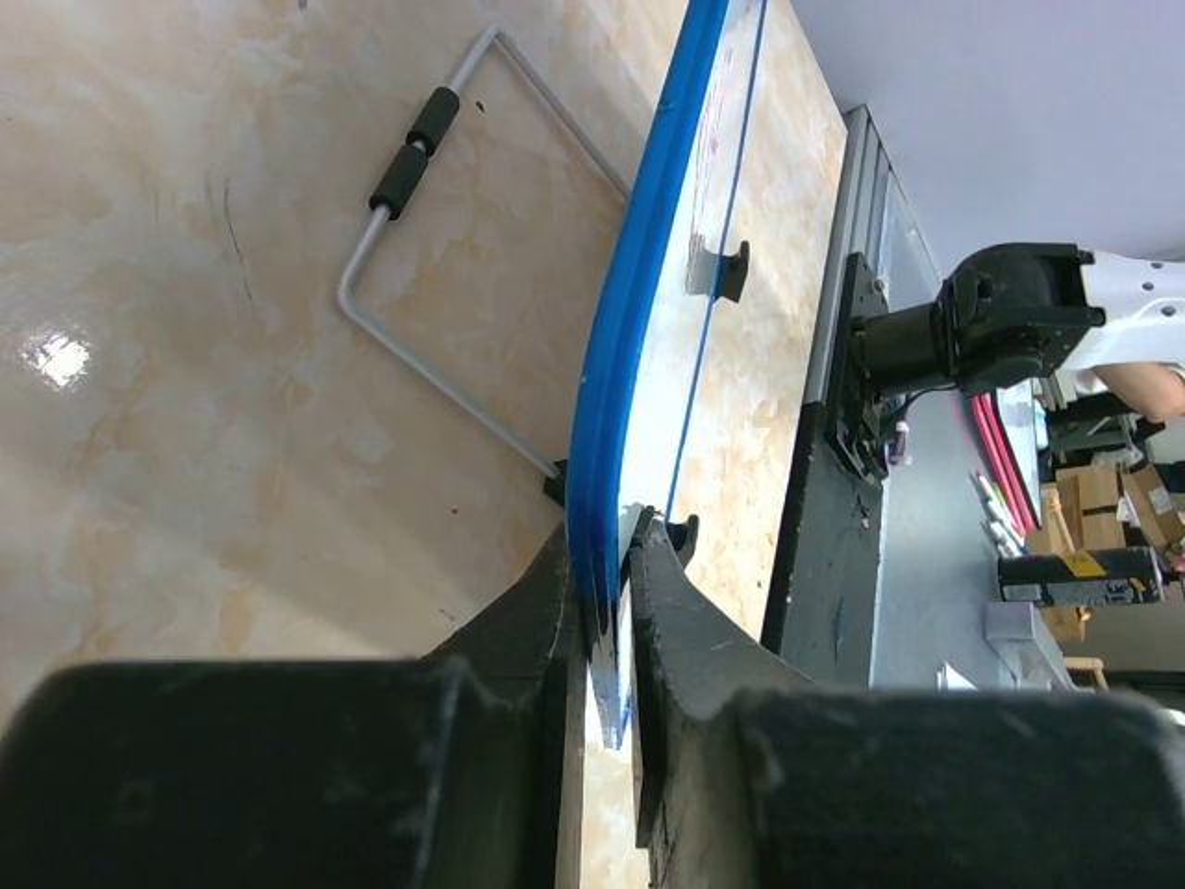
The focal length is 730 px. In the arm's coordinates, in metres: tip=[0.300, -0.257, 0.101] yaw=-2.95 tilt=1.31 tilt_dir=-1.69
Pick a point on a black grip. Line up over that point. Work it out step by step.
Black grip: pixel (441, 106)
Where the gripper would land: (369, 573)
Gap right in the image ~ 0.004 m
Gap up in the image ~ 0.162 m
Image right, in the arm's axes = (cos(yaw), sin(yaw)) = (cos(-2.95), sin(-2.95)) = (-0.982, -0.190)
Image up, in the arm's axes = (-sin(yaw), cos(yaw)) = (0.190, -0.982)
Move = gap right * image right + gap up * image up = 0.004 * (-0.982, -0.190) + 0.162 * (0.190, -0.982) = (0.027, -0.160) m
Goal = tip + move = (0.300, -0.257) + (0.027, -0.160) = (0.327, -0.417) m
Length of the move = sqrt(0.027**2 + (-0.160)**2) = 0.162 m
Lined up to begin with (within 0.02 m)? 0.162 >= 0.02, so no
